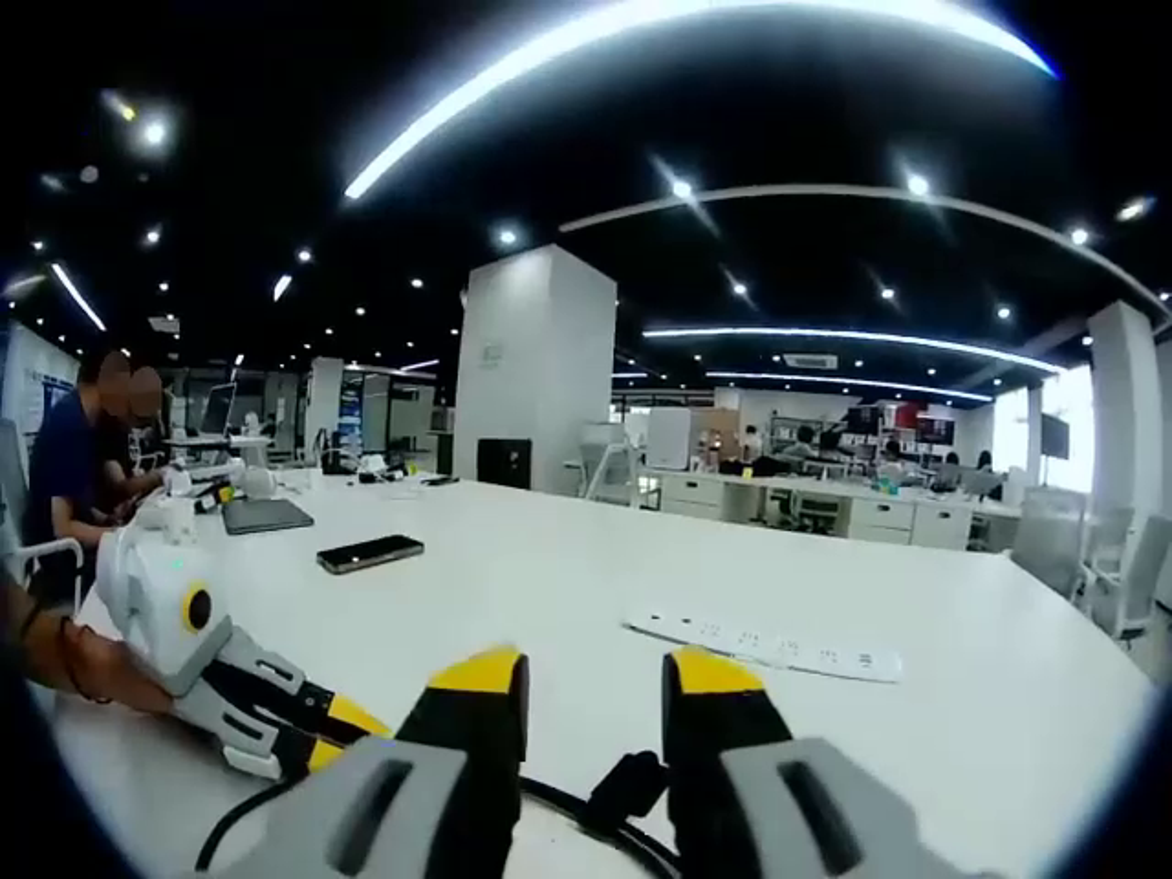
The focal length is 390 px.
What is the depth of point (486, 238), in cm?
284.2
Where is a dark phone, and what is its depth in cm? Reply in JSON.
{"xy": [368, 553], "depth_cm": 46.8}
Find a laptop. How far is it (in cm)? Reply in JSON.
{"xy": [266, 517], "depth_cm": 54.7}
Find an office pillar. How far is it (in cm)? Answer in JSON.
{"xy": [531, 367], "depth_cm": 264.5}
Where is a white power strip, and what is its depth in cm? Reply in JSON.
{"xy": [770, 645], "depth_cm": 31.9}
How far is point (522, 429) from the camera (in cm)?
269.8
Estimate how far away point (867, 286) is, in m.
2.925
